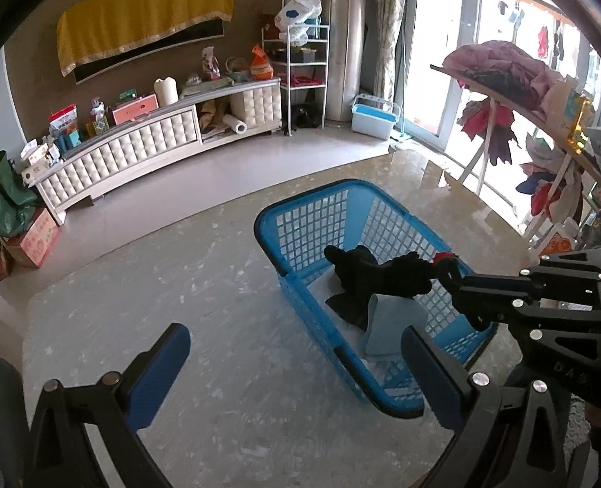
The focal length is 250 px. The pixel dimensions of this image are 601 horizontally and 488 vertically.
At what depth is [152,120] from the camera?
106.7cm

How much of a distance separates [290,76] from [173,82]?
69.7 centimetres

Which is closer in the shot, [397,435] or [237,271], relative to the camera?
[397,435]

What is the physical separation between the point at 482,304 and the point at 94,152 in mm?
1571

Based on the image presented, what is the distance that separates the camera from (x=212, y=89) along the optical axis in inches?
46.49

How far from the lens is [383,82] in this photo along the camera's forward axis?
152.4cm

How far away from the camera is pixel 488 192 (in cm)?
143.3

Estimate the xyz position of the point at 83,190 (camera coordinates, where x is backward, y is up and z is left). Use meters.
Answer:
(-1.020, 0.324, 1.250)

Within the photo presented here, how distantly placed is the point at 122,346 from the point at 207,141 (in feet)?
4.572

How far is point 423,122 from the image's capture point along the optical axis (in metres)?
1.662

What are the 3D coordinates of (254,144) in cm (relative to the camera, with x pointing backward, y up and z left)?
(-151.2, 64.2, 29.3)

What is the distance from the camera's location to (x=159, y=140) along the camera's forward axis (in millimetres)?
1173

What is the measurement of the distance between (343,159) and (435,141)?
0.868 m

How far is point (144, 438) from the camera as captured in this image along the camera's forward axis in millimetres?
196

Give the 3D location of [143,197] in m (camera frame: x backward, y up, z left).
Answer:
(-1.146, 0.256, 0.844)

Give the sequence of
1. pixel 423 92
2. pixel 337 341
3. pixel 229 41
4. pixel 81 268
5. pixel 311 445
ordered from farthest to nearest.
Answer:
pixel 423 92, pixel 229 41, pixel 81 268, pixel 311 445, pixel 337 341

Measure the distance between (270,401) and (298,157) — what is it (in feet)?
4.458

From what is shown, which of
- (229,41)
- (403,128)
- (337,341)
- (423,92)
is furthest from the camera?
(403,128)

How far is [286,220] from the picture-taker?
0.295 metres

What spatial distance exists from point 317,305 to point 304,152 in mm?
1402

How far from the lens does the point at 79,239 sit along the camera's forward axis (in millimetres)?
939

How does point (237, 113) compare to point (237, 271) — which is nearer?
point (237, 271)

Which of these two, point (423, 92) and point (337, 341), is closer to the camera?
point (337, 341)
